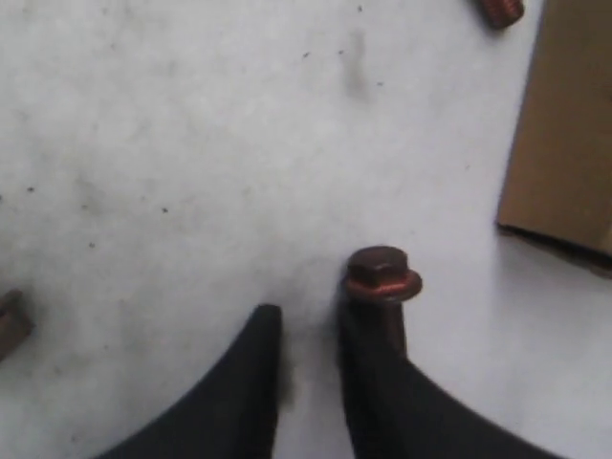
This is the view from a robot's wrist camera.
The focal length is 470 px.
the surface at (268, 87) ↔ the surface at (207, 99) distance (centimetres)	1.5
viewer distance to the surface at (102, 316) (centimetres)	11.1
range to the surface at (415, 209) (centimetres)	13.1
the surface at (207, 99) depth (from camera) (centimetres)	11.0
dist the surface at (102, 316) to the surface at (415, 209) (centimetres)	8.4
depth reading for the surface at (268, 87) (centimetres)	11.4
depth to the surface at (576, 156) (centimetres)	11.5
